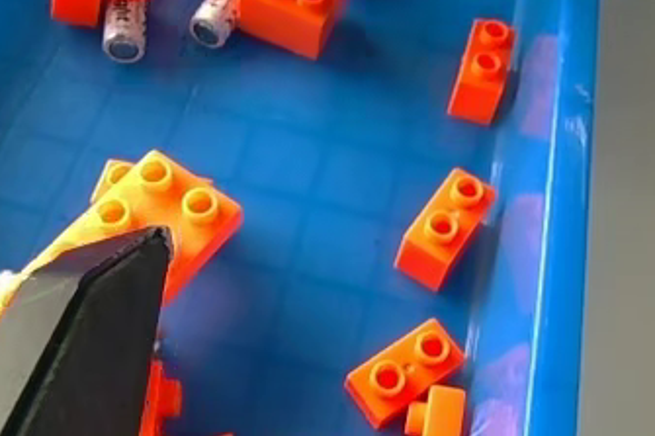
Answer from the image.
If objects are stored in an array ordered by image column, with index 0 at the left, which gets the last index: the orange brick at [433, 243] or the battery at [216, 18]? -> The orange brick
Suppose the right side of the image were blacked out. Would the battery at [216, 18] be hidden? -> No
